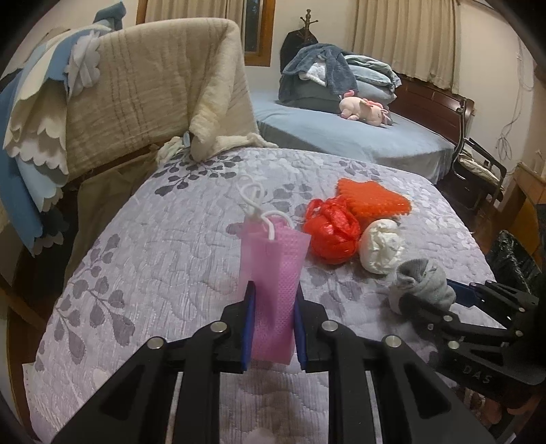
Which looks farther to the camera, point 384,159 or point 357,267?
point 384,159

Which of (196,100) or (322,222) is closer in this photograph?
(322,222)

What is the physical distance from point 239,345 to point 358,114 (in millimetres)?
1282

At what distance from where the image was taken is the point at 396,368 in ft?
0.160

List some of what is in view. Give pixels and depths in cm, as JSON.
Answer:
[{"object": "pink bag", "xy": [273, 270], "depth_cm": 9.3}]

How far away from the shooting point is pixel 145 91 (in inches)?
10.47

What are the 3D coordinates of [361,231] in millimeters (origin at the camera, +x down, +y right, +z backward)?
(-2, 87, -194)

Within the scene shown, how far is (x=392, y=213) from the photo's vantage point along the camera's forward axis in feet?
0.608

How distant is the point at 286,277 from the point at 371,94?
146.0 cm

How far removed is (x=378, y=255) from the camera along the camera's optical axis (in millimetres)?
169

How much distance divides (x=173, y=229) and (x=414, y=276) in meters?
0.237

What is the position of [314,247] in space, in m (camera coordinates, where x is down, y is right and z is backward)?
(0.013, 0.038, -0.188)

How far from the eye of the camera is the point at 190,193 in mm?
267

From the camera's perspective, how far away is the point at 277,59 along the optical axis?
203.0cm

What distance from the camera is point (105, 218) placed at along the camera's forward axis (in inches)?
38.01

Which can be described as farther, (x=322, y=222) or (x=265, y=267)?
(x=322, y=222)

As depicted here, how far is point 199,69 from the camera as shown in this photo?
0.302 m

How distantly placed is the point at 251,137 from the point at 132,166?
4.966 ft
